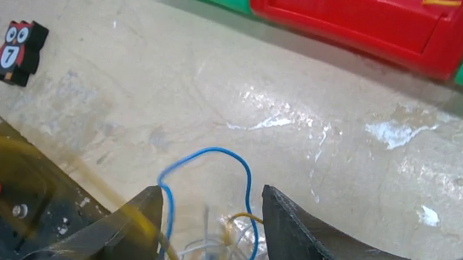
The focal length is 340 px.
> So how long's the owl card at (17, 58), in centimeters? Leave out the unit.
6.9
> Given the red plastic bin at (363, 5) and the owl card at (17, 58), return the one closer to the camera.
red plastic bin
